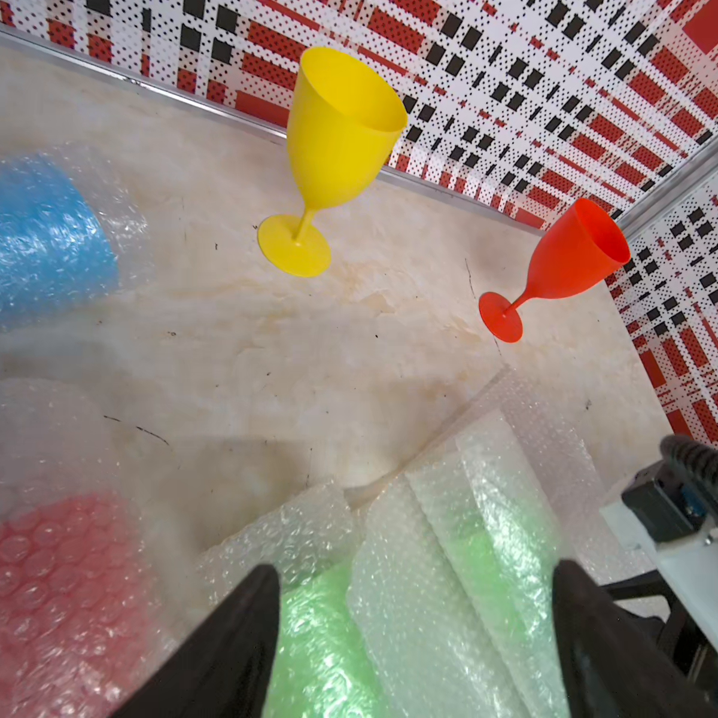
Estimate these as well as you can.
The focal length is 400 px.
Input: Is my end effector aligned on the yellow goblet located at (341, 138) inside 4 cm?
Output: Nope
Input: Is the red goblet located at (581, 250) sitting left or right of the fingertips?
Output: Relative to my fingers, the red goblet located at (581, 250) is on my right.
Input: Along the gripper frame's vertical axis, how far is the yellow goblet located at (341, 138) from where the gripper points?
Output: In the gripper's frame, the vertical correction needed to align with the yellow goblet located at (341, 138) is 88 mm up.
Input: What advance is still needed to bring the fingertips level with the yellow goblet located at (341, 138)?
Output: In the pointing direction, the distance still to close between the jaws and the yellow goblet located at (341, 138) is 262 mm.
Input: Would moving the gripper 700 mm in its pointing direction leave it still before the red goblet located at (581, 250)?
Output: Nope
